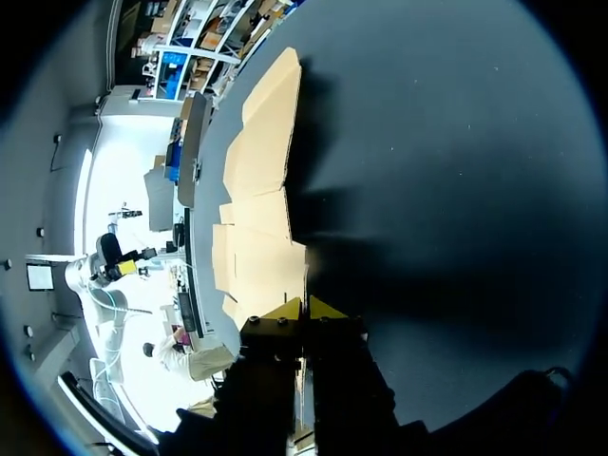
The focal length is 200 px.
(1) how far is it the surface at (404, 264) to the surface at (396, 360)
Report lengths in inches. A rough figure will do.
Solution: 3 in.
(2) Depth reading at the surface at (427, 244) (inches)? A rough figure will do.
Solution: 4 in.
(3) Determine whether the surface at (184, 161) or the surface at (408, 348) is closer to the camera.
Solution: The surface at (408, 348).
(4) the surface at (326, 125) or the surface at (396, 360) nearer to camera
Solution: The surface at (396, 360).
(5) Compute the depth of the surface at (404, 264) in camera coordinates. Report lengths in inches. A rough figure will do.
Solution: 4 in.
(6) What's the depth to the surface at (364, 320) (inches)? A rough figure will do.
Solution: 5 in.
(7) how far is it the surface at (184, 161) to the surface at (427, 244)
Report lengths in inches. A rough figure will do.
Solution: 78 in.
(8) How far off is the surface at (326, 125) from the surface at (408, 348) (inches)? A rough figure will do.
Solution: 7 in.
